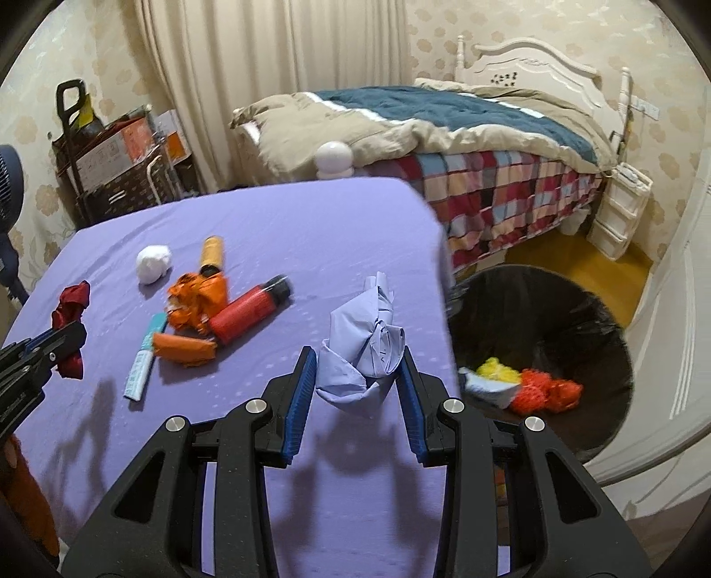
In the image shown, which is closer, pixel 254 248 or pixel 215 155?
pixel 254 248

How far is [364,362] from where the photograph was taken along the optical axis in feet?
0.36

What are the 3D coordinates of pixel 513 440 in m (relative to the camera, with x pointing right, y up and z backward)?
(0.047, -0.046, -0.063)

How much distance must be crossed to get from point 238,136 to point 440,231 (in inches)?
66.10

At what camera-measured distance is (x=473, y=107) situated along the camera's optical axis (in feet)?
3.04

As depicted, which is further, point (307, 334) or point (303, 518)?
point (307, 334)

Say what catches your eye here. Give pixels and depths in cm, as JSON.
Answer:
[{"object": "teal tube", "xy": [144, 356], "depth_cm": 16.5}, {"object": "red bottle", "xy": [248, 307], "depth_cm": 18.6}, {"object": "white paper ball", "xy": [153, 262], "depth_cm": 22.5}, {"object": "bed", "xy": [445, 134], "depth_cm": 49.6}, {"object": "crumpled pale blue paper", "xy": [367, 343], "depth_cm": 11.5}, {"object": "black trash bin", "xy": [591, 311], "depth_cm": 27.4}]

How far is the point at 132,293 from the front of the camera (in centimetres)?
23.5

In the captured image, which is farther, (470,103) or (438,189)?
(470,103)

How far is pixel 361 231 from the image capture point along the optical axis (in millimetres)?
275

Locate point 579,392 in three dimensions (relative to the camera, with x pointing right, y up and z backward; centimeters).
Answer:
(29.0, -13.8, -24.8)

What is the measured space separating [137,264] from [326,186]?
0.27 meters

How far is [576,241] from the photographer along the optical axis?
1.27 metres

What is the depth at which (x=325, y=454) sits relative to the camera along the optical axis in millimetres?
127

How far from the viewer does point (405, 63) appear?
1802 mm

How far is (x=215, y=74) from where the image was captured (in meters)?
1.24

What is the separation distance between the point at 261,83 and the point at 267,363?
2.03 m

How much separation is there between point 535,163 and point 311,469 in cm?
95.7
